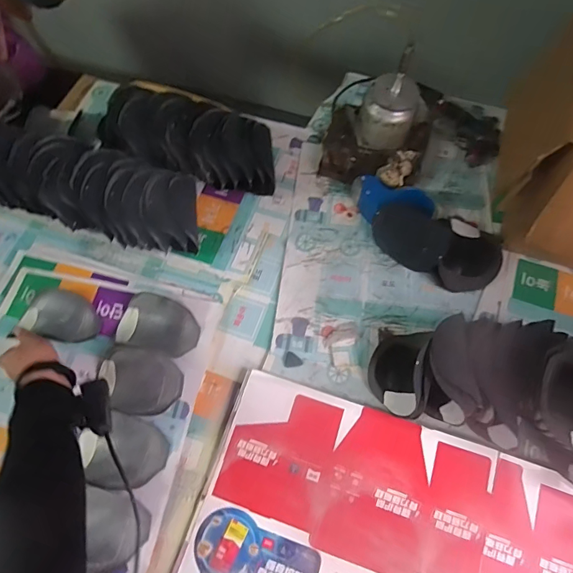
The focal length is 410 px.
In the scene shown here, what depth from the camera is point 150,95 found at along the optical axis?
2.659 feet

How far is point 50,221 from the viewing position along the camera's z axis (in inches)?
33.05

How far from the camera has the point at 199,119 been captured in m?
0.78

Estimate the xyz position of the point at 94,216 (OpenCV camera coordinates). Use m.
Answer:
(-0.340, -0.124, 0.727)

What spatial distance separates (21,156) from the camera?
756 millimetres

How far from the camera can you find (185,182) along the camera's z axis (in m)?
0.75

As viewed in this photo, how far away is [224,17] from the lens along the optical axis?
6.730ft

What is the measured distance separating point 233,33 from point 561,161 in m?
2.00

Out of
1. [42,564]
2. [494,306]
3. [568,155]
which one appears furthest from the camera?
[494,306]

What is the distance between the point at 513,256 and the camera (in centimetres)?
76.5

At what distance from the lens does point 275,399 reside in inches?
25.50

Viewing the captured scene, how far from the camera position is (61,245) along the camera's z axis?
79.6 centimetres

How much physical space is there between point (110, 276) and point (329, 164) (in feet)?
1.58

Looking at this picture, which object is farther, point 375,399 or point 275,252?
point 275,252

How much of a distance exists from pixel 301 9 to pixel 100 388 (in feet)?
7.21

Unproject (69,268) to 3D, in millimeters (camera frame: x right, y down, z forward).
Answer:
(-405, -33, 765)

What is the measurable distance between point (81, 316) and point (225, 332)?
254 millimetres

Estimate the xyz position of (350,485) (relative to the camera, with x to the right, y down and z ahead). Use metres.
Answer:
(0.093, 0.292, 0.600)

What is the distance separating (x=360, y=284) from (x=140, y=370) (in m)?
0.41

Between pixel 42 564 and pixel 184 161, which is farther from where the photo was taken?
pixel 184 161

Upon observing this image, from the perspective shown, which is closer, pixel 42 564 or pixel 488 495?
pixel 42 564

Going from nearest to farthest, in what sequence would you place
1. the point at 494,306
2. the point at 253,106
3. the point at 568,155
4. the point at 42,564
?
the point at 42,564 → the point at 568,155 → the point at 494,306 → the point at 253,106

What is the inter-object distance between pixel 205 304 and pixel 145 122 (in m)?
0.37
